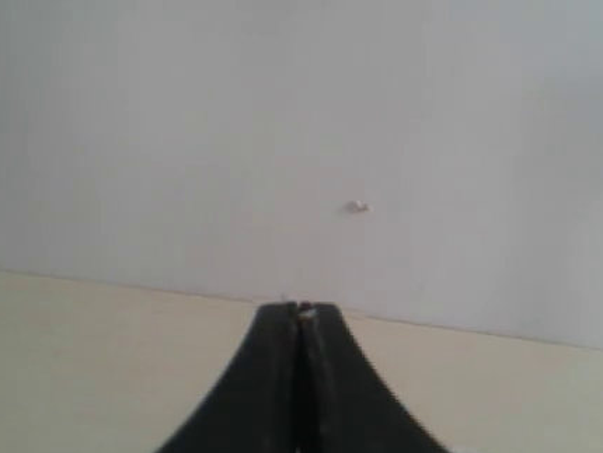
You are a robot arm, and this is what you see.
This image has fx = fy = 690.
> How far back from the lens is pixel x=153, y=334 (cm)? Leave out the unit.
64.4
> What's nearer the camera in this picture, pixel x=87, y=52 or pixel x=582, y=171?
pixel x=87, y=52
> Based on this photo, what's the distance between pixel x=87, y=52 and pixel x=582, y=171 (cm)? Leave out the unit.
49.0
